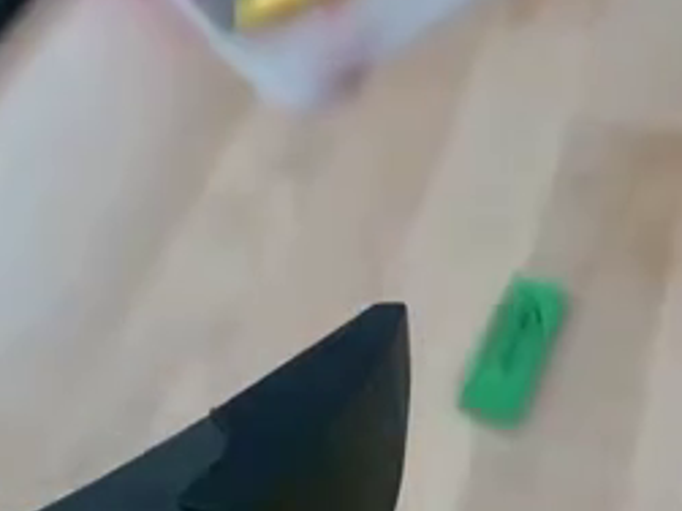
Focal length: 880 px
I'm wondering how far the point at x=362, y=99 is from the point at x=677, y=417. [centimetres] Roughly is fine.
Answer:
19 cm
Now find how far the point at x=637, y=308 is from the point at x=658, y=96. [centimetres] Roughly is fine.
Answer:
9 cm
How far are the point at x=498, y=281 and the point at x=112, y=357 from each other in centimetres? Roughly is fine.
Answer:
14 cm
